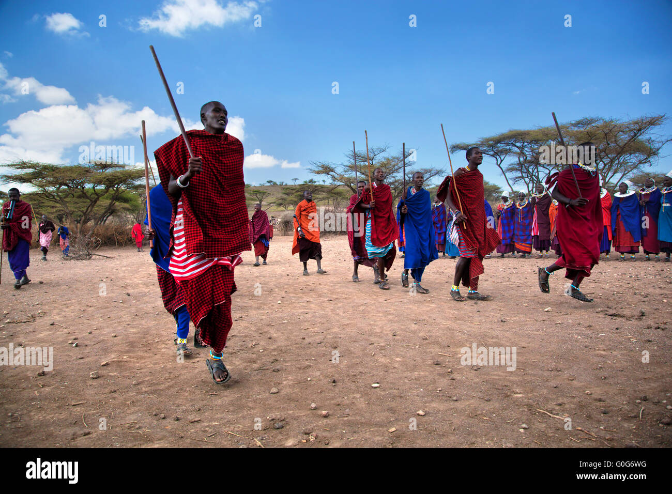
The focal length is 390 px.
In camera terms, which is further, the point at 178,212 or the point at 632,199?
the point at 632,199

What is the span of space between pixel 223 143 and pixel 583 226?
5.11 meters

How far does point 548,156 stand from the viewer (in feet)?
76.9

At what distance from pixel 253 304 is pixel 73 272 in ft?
26.1

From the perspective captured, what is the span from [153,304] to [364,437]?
509 cm

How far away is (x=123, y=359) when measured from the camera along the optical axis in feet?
12.6

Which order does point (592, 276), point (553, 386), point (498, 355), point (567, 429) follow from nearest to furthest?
point (567, 429)
point (553, 386)
point (498, 355)
point (592, 276)

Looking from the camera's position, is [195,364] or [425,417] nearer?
[425,417]

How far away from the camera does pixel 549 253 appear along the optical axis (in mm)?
14023

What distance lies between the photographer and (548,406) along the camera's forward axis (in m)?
2.62

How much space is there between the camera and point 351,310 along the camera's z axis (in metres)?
5.70

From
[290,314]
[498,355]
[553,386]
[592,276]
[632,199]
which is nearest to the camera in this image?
[553,386]

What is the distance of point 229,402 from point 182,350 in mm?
1335

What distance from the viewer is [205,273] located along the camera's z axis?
3189 mm

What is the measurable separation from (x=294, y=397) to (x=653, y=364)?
119 inches

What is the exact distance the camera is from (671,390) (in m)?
2.77

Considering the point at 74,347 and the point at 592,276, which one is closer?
the point at 74,347

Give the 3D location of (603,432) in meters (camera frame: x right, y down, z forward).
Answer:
(1.58, 1.09, 2.29)

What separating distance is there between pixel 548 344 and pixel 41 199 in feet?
91.1

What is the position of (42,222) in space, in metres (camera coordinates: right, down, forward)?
(-11.75, -0.96, 15.57)

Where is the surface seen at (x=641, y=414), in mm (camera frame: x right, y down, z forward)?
(1939, 1062, 2469)

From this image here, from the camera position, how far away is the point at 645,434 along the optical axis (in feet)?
7.34
